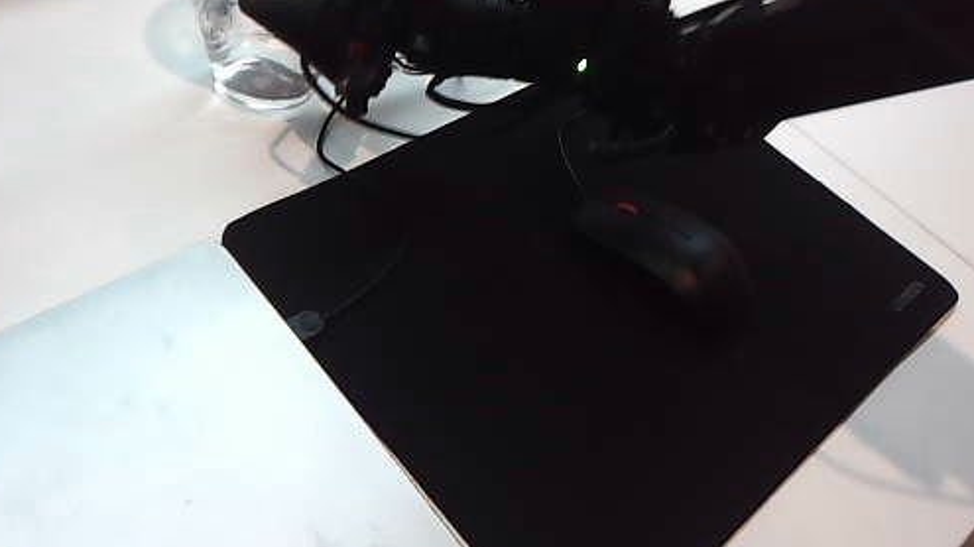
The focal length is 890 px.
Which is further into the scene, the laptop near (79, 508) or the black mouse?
The black mouse.

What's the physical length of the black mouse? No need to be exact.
Roughly 105 mm.

